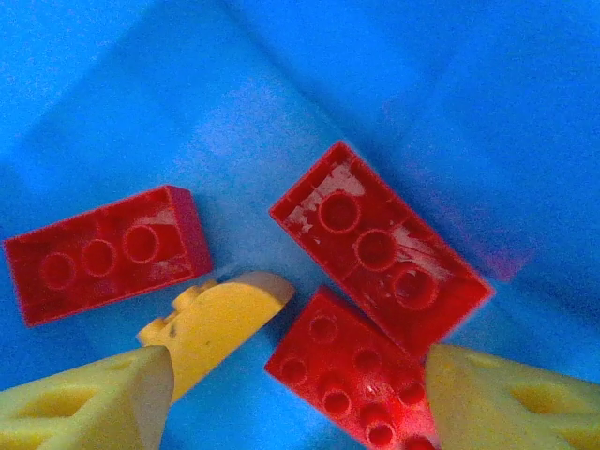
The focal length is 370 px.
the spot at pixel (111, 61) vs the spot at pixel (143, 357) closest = spot at pixel (143, 357)
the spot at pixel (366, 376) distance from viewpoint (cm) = 11.3
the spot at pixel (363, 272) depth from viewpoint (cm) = 10.9
